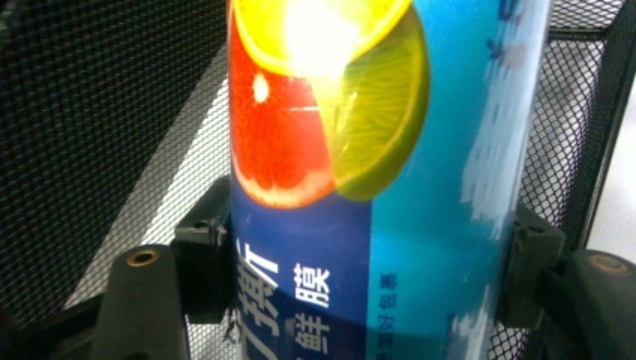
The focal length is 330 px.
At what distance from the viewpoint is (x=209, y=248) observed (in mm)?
70

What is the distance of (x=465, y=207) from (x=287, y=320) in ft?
0.12

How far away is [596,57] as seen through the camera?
0.17 m

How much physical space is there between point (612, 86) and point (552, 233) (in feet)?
0.29

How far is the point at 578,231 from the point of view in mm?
95

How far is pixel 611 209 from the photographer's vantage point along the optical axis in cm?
14.5

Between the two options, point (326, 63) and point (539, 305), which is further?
point (539, 305)

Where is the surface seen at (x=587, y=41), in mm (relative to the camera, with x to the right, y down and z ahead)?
(137, -70, 165)

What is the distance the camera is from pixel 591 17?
160 mm

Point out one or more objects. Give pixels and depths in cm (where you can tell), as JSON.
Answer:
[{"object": "basket", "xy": [92, 113]}, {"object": "plastic wrap box", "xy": [375, 171], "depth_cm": 4.8}]

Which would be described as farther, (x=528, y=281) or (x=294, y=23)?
(x=528, y=281)

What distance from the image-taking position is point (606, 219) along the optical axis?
145mm

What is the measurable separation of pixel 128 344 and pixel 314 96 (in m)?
0.04

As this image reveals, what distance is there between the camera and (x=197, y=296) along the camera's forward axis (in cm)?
7.5

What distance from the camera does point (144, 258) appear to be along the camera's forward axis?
67mm

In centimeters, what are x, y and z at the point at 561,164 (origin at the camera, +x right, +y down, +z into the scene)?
(11.9, -0.8, 15.8)

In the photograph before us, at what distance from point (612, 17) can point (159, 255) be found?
216 millimetres
